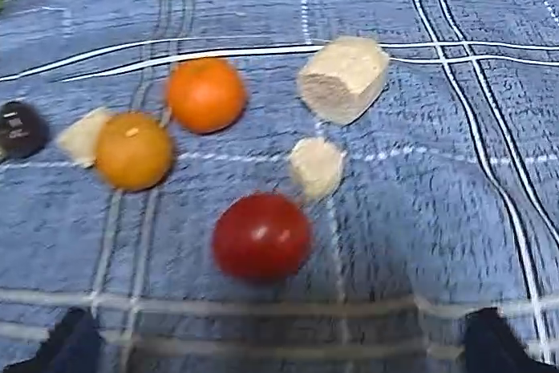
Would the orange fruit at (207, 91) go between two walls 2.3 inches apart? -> Yes
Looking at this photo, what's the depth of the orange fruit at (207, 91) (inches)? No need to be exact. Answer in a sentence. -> The distance from the camera to the orange fruit at (207, 91) comes out to 8 inches.
